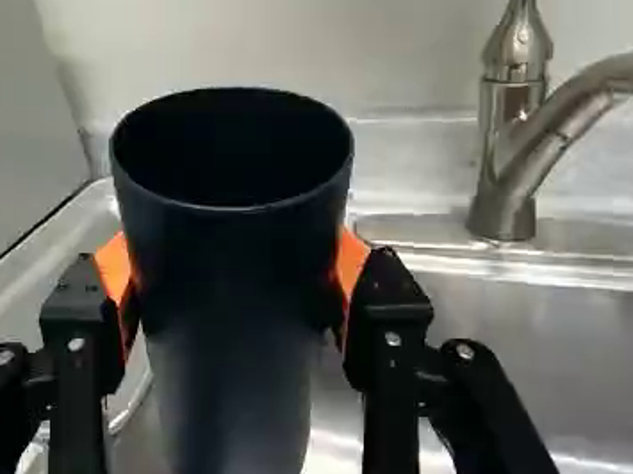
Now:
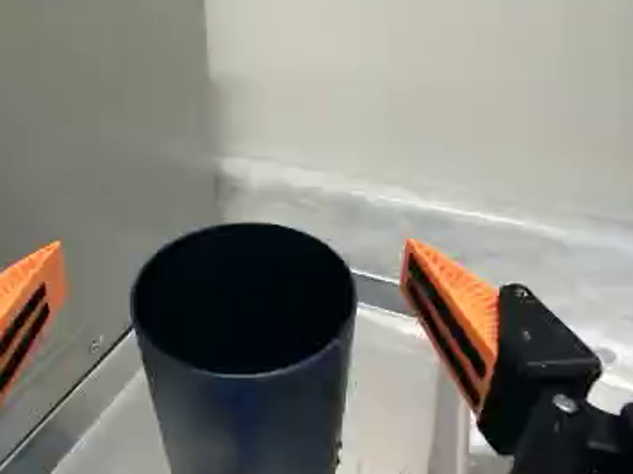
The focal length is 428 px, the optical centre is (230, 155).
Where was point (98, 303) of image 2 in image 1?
out of view
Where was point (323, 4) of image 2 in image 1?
out of view
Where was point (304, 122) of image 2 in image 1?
[140, 80]
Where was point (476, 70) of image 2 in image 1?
[234, 22]
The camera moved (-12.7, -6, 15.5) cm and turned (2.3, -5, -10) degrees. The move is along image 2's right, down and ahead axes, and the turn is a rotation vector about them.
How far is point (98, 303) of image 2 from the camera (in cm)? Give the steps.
Match in image 1: out of view, so can't triangulate
Depth by eye ≈ 29.1 cm
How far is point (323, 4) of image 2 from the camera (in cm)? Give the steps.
Match in image 1: out of view, so can't triangulate
Depth by eye ≈ 38.2 cm
